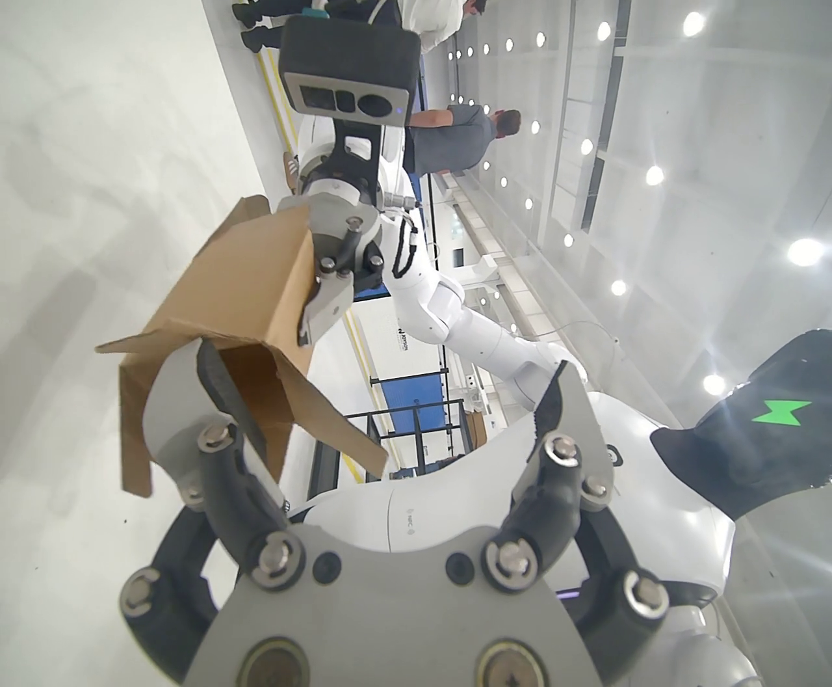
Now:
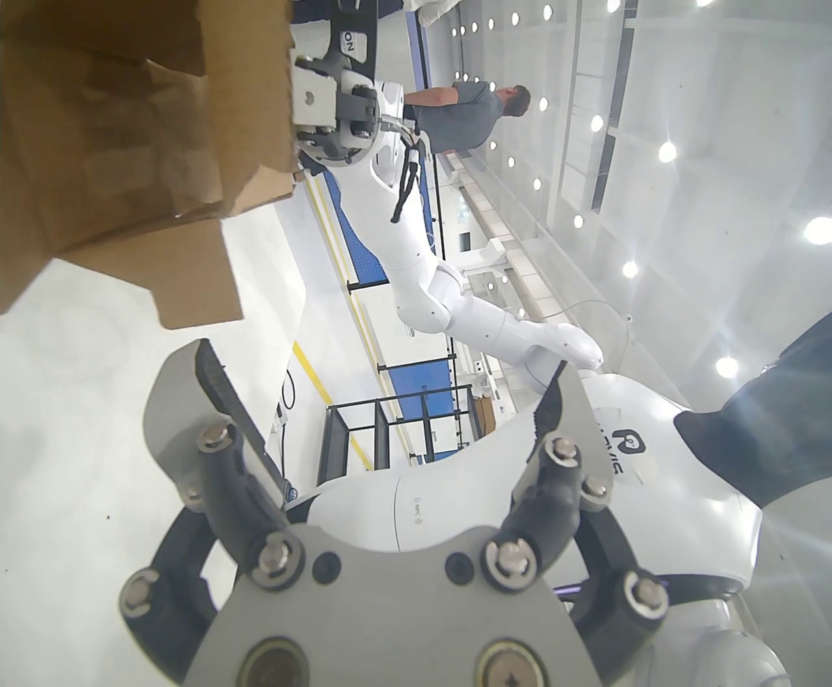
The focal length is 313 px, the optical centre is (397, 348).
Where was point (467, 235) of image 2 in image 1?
[460, 251]
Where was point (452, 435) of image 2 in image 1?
[444, 449]
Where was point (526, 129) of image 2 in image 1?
[519, 151]
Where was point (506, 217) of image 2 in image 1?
[498, 235]
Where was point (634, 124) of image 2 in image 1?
[622, 148]
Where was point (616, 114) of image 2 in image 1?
[605, 138]
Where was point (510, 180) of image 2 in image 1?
[503, 199]
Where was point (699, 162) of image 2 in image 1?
[684, 186]
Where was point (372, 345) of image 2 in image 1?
[365, 358]
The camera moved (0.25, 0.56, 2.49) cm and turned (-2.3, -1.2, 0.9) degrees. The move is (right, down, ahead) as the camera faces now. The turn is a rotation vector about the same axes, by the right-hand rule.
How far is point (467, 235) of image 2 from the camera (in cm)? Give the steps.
Same point in image 1: (460, 251)
Lens distortion: small
With the camera's turn undone = (460, 251) rotated by (2.3, 1.2, -0.9) degrees = (466, 236)
Disparity in x = 466 - 467 = -1 px, too small to triangulate
Depth: about 560.1 cm
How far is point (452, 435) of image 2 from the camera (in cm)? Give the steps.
Same point in image 1: (444, 449)
Lens distortion: small
With the camera's turn undone = (444, 449) rotated by (2.3, 1.2, -0.9) degrees = (452, 435)
Disparity in x = 452 - 452 = 0 px, too small to triangulate
Depth: about 390.1 cm
